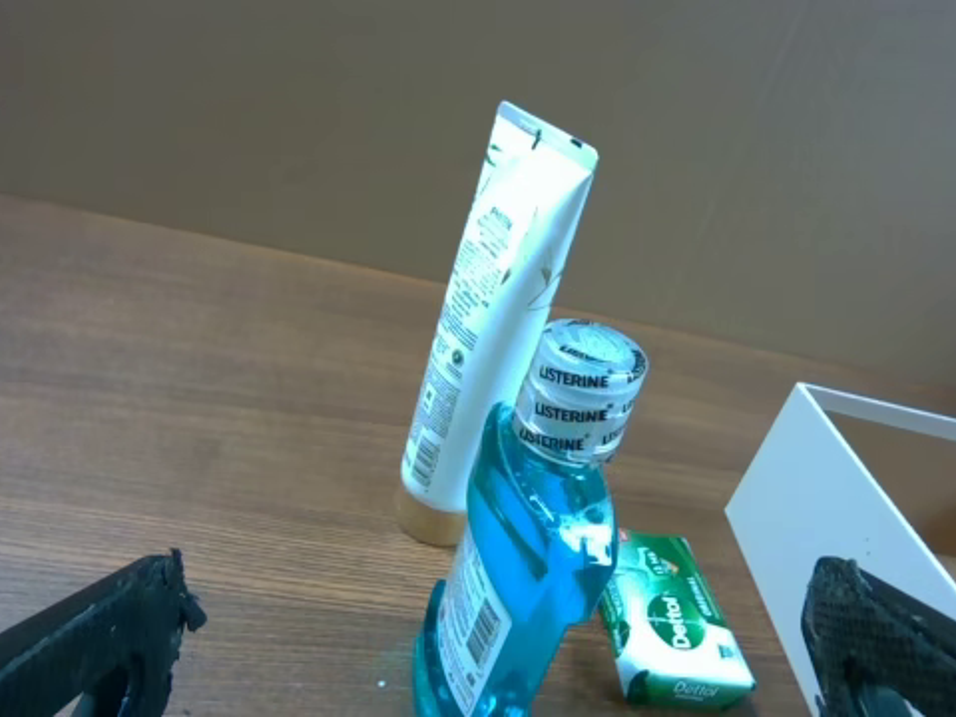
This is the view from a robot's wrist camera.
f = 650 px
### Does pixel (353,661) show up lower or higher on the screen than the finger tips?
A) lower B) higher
A

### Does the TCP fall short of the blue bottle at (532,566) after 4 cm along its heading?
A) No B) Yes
B

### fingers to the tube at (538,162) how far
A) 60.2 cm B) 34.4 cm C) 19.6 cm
C

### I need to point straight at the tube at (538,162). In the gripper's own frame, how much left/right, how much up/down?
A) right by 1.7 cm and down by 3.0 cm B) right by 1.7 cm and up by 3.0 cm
B

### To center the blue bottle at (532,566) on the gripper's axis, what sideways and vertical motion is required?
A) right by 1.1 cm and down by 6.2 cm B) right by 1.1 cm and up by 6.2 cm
A

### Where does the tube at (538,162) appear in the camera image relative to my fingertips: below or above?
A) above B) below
A

